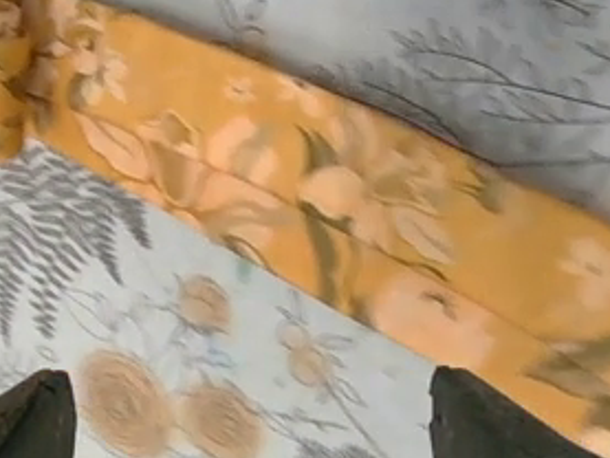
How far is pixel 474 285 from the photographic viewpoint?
0.231 metres

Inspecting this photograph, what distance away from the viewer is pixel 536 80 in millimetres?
218

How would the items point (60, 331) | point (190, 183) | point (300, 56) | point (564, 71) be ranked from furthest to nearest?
point (60, 331) → point (190, 183) → point (300, 56) → point (564, 71)

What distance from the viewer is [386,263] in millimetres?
243

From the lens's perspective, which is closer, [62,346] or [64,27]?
[64,27]

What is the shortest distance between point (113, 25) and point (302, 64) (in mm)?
56

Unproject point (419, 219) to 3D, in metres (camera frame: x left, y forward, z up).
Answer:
(-0.027, 0.233, 0.002)

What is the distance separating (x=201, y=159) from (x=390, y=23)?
0.066m

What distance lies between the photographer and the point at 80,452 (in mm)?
336

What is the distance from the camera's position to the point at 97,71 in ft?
0.892

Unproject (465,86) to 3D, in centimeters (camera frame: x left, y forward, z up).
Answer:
(-3.7, 22.7, 3.3)

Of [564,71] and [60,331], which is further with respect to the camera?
[60,331]

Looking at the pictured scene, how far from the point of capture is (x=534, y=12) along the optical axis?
0.214 m

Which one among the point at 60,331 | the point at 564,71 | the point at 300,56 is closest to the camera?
the point at 564,71

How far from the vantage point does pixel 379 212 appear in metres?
0.239

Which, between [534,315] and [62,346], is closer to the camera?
[534,315]

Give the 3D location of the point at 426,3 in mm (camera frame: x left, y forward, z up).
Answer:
(-28, 226, 52)

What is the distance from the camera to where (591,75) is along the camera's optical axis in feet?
0.694

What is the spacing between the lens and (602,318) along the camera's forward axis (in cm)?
21.5

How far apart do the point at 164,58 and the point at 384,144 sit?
0.068m

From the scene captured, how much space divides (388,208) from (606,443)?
0.076 meters

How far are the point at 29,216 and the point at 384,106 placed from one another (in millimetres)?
139

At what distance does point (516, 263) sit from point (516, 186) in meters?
0.018
